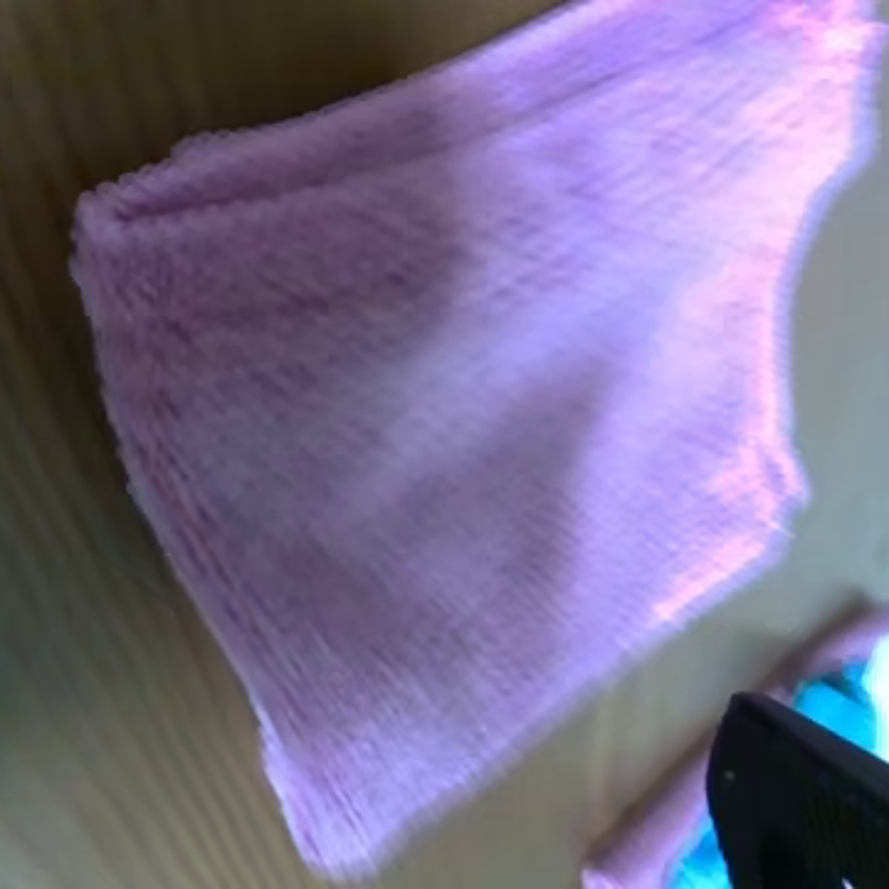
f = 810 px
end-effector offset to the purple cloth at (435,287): Right: 0.6in, up: 1.7in, forward: 1.6in.
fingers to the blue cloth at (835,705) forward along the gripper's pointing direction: 9.4in.
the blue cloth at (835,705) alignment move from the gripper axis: Right: 10.2in, down: 9.0in.
